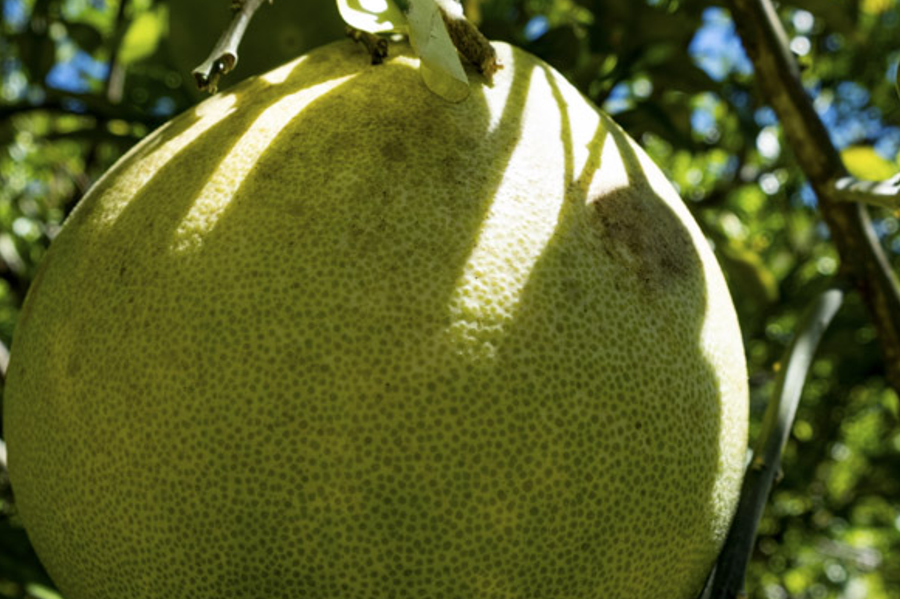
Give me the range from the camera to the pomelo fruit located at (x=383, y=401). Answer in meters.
~0.316 meters
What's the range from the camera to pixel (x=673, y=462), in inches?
~13.5 inches
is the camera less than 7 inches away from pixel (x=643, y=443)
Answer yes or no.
no
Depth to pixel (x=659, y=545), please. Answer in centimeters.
~34.9 centimeters
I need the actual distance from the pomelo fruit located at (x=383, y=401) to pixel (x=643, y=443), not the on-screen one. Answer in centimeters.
~6.5 centimeters
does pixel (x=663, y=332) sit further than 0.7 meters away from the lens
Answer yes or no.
no
